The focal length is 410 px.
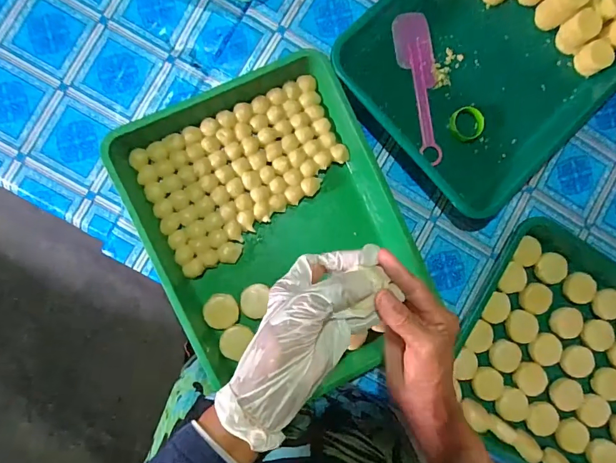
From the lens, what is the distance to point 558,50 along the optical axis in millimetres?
547

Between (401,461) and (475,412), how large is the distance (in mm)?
111

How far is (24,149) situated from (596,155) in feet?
2.426

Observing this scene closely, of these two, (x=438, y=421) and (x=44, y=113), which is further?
(x=44, y=113)

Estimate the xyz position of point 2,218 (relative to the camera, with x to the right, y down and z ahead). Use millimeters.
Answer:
(-833, -35, 1121)

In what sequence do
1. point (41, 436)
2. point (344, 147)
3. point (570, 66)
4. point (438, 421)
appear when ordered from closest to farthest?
point (438, 421)
point (344, 147)
point (570, 66)
point (41, 436)

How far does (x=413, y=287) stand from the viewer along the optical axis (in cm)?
37.3

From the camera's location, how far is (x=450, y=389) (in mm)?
359

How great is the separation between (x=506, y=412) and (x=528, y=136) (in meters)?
0.351

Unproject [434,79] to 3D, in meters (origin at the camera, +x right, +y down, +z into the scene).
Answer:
(0.161, -0.194, 0.523)

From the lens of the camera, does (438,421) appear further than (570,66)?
No

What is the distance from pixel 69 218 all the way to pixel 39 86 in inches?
6.55

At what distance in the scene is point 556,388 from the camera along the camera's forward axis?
1.714 feet

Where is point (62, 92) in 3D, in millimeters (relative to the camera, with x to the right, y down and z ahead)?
(-304, -172, 510)

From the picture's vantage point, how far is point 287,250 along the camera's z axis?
50.7 cm

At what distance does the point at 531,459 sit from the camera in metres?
0.493

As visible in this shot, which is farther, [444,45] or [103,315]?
[103,315]

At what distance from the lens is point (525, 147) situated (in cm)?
53.5

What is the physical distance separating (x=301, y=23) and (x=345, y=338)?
0.386 metres

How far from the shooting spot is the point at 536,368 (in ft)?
1.706

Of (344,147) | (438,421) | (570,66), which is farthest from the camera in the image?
(570,66)

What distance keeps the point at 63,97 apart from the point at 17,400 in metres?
1.052

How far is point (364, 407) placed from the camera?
0.552 metres
